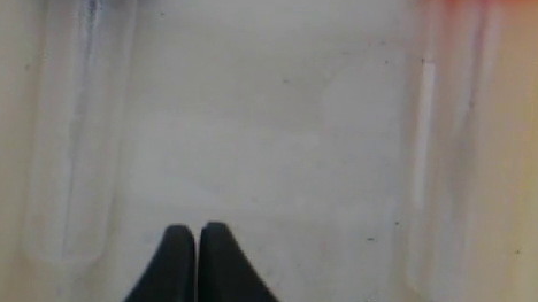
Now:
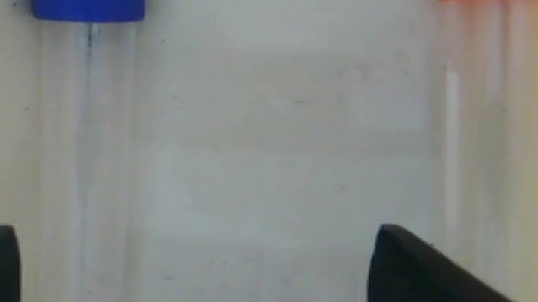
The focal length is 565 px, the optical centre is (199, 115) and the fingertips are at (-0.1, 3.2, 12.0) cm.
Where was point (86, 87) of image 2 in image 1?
[86, 51]
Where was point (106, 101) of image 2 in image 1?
[104, 65]
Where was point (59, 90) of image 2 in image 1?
[60, 51]
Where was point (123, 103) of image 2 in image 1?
[119, 70]
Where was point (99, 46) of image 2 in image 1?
[102, 13]
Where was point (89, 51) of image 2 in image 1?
[91, 16]
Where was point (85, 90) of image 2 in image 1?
[85, 54]
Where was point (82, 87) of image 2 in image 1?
[82, 50]
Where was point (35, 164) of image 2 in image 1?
[30, 121]
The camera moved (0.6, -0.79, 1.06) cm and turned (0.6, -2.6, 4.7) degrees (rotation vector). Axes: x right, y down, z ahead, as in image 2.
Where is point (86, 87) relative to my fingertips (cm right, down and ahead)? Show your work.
Same point in image 1: (86, 51)
Lens distortion: small
Without the rotation = (86, 51) rotated by (-0.6, 2.6, -4.7) degrees = (108, 66)
Shift in x = 108 - 86 = 22 px
Pixels from centre = 108 - 199 = -91 px
Depth = (focal length · move right - pixels from centre · move ahead) / shift = (565 · 0.6 - (-91) · 1.06) / 22 = (339 - (-96.46)) / 22 = 435.46 / 22 = 19.8 cm
Right of the camera = (x - centre x) · depth / focal length = (86 - 199) · 19.8 / 565 = -4.0 cm
Down from the camera = (y - centre y) · depth / focal length = (87 - 115) · 19.8 / 565 = -1.0 cm
Offset = (right, down, depth) - fingertips = (-4.0, -1.0, 19.8) - (-0.1, 3.2, 12.0) = (-3.9, -4.2, 7.8) cm
Would closing now pinch that exact spot? no
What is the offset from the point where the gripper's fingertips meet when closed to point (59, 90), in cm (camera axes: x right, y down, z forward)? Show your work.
Same point in image 1: (60, 51)
Lens distortion: small
Without the rotation = (60, 51) rotated by (-0.6, 2.6, -4.7) degrees = (83, 68)
Shift in x = 83 - 59 = 24 px
Pixels from centre = 83 - 199 = -116 px
Depth = (focal length · move right - pixels from centre · move ahead) / shift = (565 · 0.6 - (-116) · 1.06) / 24 = (339 - (-122.96)) / 24 = 461.96 / 24 = 19.2 cm
Right of the camera = (x - centre x) · depth / focal length = (59 - 199) · 19.2 / 565 = -4.8 cm
Down from the camera = (y - centre y) · depth / focal length = (90 - 115) · 19.2 / 565 = -0.8 cm
Offset = (right, down, depth) - fingertips = (-4.8, -0.8, 19.2) - (-0.1, 3.2, 12.0) = (-4.7, -4.0, 7.2) cm
Would closing now pinch that exact spot? no
